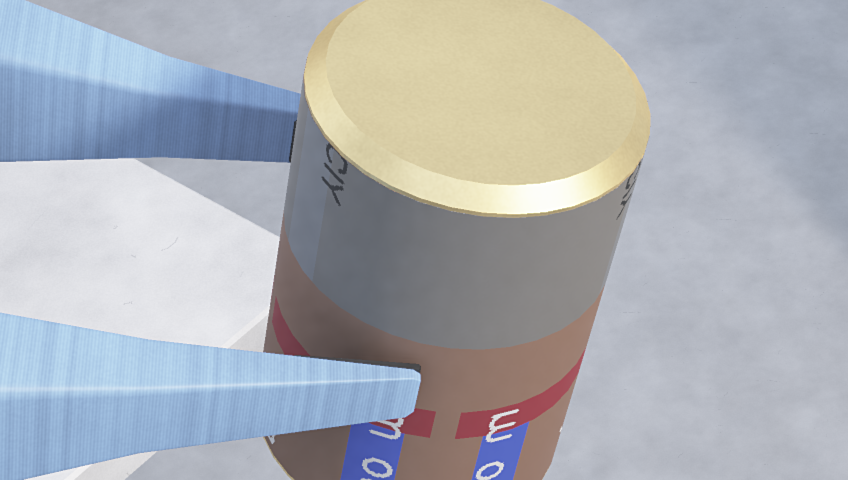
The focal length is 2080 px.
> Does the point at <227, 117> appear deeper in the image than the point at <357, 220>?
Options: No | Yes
Yes
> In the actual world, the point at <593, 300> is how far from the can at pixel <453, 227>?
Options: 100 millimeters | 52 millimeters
52 millimeters
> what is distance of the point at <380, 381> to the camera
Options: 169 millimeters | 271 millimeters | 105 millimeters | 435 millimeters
435 millimeters
